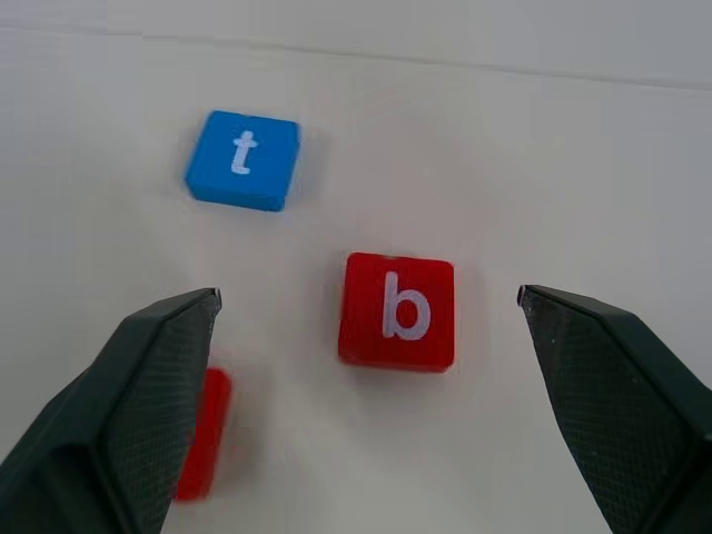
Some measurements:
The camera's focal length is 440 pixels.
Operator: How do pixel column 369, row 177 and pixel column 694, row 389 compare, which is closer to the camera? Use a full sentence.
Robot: Between pixel column 369, row 177 and pixel column 694, row 389, the lens is nearest to pixel column 694, row 389.
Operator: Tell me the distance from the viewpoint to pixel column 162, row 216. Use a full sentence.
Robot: The distance from the camera to pixel column 162, row 216 comes out to 6 in.
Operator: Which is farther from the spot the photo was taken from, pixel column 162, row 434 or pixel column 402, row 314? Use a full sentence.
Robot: Of pixel column 162, row 434 and pixel column 402, row 314, the more remote from the camera is pixel column 402, row 314.
